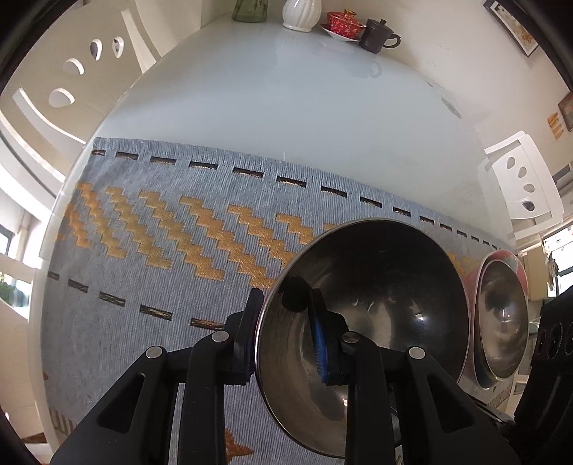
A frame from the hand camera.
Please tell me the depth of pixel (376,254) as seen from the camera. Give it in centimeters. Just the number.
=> 11.5
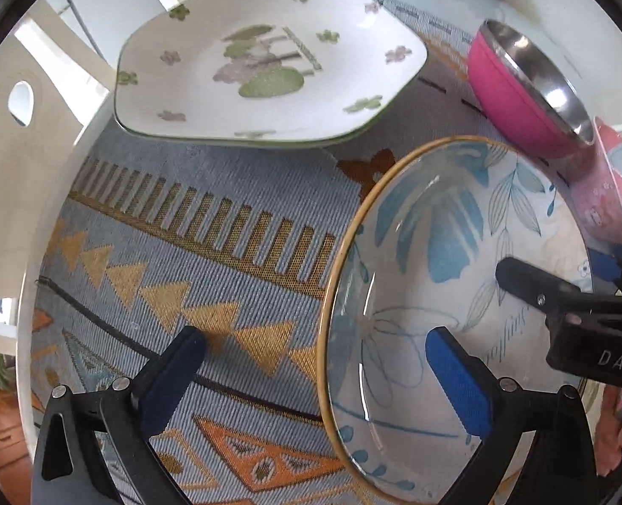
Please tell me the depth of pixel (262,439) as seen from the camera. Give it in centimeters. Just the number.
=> 9.3
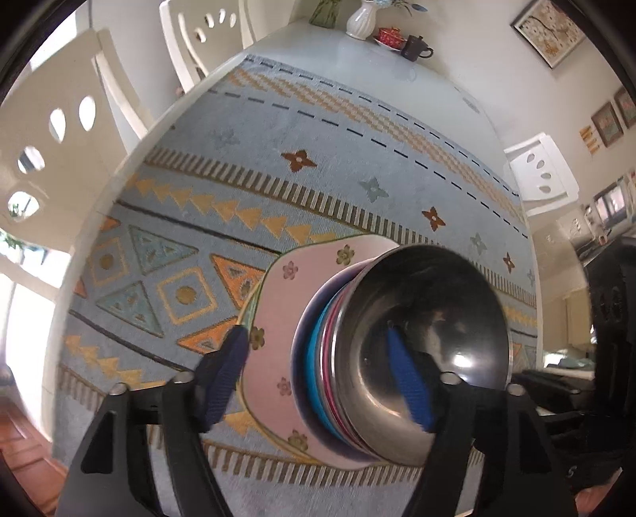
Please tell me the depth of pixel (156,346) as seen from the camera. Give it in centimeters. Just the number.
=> 16.6
